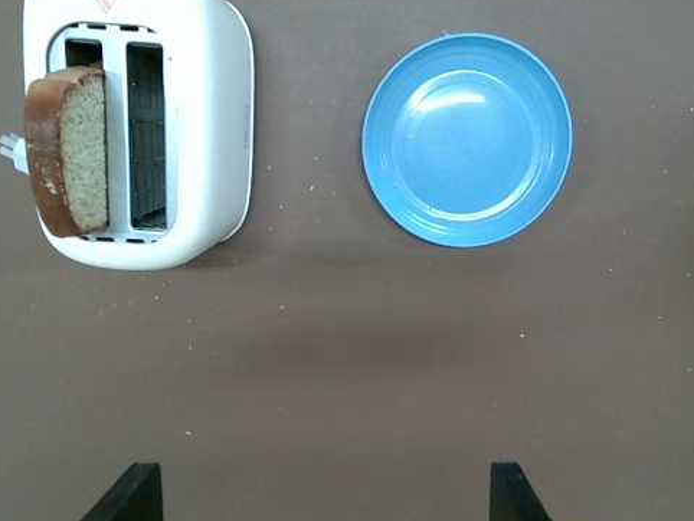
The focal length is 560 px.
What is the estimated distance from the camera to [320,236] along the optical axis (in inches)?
22.35

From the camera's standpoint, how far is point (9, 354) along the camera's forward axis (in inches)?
23.65

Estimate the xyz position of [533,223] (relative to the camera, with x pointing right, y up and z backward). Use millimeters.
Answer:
(190, 37, -561)

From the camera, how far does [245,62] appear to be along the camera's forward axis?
1.605 feet

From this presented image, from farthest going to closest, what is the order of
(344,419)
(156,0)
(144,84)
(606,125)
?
(344,419), (606,125), (144,84), (156,0)

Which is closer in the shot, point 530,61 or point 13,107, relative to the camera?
point 530,61

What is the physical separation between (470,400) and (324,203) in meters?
0.265

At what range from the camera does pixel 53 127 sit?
32.3 cm

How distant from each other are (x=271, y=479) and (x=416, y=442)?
0.556ft

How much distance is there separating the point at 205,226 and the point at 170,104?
0.294 ft

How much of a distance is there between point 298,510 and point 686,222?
523 mm

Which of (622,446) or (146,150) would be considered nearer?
(146,150)

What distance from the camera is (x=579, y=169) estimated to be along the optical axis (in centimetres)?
54.9

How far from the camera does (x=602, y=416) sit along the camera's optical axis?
0.606m

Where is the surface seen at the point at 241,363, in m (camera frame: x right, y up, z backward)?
(-0.113, -0.110, -0.599)

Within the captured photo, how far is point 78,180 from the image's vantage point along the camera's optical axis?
353 mm

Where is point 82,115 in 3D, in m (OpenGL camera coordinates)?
(-0.167, 0.091, -0.355)

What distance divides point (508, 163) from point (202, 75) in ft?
0.986

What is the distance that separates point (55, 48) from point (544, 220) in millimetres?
449

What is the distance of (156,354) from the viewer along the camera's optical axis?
0.598 metres

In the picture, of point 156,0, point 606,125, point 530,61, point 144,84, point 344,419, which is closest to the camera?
point 156,0

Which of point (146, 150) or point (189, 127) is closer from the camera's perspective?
point (189, 127)

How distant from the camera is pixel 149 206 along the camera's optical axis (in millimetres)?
442
